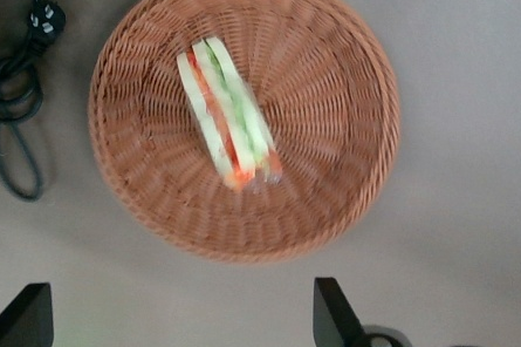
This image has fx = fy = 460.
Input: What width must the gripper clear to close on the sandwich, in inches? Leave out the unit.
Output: 2.2
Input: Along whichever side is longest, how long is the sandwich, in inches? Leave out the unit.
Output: 5.5
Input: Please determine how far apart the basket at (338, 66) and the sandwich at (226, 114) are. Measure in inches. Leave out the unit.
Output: 4.9
